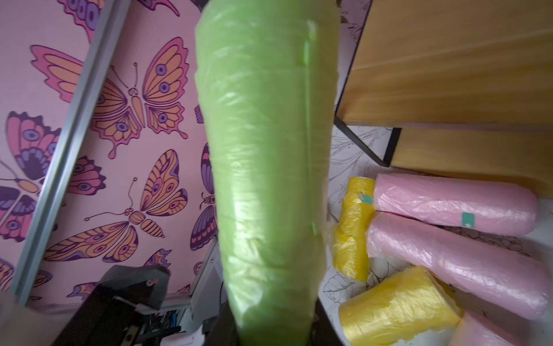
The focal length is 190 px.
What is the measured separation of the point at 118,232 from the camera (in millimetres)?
468

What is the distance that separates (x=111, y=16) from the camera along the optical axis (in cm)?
32.3

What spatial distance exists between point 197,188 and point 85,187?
226 millimetres

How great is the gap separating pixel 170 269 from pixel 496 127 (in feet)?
2.327

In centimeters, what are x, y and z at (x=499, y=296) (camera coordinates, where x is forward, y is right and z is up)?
(18.3, 21.5, -11.1)

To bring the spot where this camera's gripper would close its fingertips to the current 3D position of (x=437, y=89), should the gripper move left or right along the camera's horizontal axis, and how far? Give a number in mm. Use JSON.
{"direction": "right", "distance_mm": 120}

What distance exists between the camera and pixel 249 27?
0.054 meters

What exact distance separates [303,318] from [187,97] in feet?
1.578

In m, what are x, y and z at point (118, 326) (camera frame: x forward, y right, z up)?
(0.196, -0.154, -0.147)

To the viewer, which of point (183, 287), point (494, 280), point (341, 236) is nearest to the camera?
point (494, 280)

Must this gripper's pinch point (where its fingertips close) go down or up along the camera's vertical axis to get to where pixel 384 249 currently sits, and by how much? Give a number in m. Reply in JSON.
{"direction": "down", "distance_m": 0.046}

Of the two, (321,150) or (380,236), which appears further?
(380,236)

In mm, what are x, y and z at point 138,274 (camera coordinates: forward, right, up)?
(182, -125, -92)

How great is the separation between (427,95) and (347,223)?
0.641 ft

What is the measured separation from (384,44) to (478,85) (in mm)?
82

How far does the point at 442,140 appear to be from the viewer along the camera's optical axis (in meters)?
0.266

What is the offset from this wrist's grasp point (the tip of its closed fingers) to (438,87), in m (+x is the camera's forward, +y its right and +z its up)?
(0.045, 0.120, 0.106)

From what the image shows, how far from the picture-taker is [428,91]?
144 millimetres

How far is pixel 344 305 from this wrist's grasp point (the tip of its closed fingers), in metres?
0.251

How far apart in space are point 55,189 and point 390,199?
0.573 metres

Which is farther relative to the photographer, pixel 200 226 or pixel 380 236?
pixel 200 226

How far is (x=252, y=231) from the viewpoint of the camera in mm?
58

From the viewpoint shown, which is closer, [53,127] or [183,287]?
[53,127]

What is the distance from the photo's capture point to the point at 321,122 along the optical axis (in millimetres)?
60

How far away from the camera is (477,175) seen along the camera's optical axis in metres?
0.234

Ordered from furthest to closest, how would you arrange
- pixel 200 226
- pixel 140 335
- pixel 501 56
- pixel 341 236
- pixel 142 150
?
pixel 200 226
pixel 142 150
pixel 341 236
pixel 140 335
pixel 501 56

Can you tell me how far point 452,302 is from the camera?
201 millimetres
